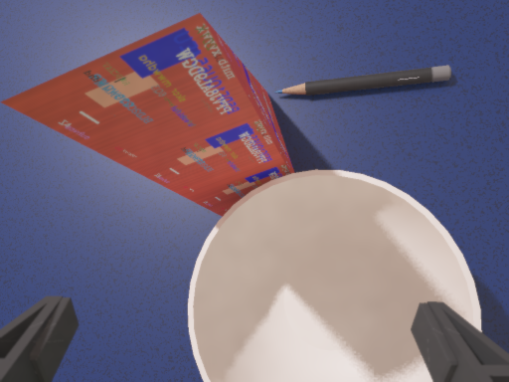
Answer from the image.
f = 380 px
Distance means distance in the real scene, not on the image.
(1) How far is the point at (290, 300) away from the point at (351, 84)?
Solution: 149 millimetres
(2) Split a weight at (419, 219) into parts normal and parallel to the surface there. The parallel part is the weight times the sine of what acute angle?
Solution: 80 deg
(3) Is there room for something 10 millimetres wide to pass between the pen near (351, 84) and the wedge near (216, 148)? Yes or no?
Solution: No
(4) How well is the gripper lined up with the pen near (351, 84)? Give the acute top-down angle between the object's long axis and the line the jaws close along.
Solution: 0 deg
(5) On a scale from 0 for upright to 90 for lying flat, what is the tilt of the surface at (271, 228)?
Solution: 38 deg
